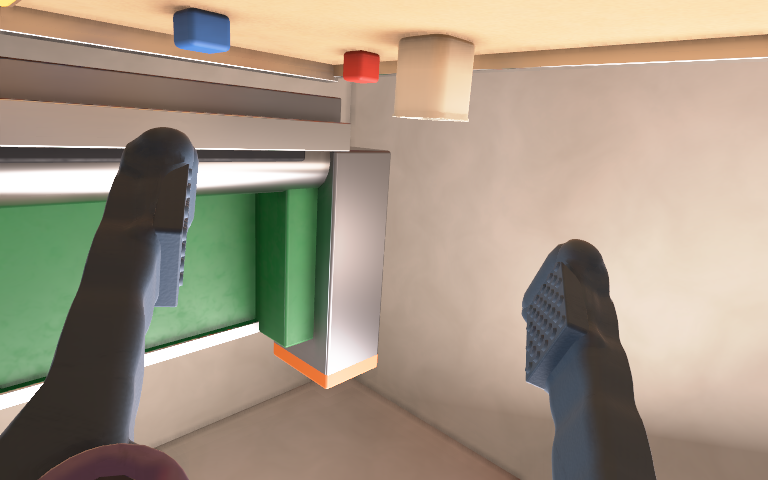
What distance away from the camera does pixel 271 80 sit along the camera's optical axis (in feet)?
8.627

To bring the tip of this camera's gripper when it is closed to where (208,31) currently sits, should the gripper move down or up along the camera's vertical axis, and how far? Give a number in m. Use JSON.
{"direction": "up", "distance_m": 0.255}

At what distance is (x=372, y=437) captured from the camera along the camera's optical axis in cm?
278.6

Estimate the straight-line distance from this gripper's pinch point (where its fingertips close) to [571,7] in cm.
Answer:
43.7

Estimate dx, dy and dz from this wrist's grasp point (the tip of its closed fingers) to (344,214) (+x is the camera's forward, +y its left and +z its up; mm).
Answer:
(1148, 108, 67)

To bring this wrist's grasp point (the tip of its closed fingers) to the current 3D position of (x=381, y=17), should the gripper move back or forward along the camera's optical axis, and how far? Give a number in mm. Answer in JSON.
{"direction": "forward", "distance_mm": 415}

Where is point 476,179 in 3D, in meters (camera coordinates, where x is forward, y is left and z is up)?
(2.478, -0.497, 0.325)

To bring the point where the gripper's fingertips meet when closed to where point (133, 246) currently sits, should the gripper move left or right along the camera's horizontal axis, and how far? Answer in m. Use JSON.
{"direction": "left", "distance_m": 0.045}

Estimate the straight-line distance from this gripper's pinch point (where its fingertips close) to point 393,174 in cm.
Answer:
278.5

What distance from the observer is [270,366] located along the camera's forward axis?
3054 mm

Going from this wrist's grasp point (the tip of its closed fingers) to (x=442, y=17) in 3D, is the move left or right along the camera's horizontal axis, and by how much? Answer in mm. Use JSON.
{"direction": "right", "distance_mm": 69}

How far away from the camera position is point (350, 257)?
1.336 m

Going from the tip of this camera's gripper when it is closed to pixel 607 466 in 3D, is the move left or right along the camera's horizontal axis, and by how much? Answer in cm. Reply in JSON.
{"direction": "right", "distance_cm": 4.0}

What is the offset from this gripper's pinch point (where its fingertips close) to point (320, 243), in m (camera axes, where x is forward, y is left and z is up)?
(1.173, 0.178, -0.014)

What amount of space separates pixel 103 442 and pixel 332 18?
59.6 cm

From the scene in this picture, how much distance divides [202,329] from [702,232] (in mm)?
1844

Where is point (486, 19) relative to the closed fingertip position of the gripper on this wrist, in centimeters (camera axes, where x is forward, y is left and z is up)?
(39.2, -11.9, 24.8)

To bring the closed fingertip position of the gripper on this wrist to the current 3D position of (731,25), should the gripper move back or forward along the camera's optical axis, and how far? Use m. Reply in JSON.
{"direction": "forward", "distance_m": 0.350}

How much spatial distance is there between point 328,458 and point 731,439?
1.898 meters

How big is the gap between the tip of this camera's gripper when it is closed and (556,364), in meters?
0.060
